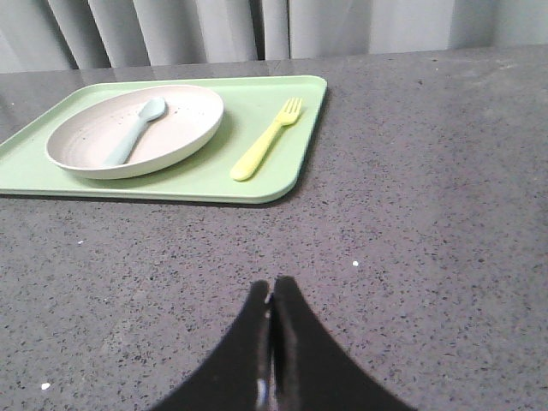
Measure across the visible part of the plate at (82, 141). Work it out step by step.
Actual size ≈ 18.8 cm
Opposite edges: (48, 157), (223, 109)
Size in the image = sqrt((223 - 48)^2 + (157 - 109)^2) = 181 px
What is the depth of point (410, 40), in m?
0.620
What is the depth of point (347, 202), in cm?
35.6
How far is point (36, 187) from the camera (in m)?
0.441
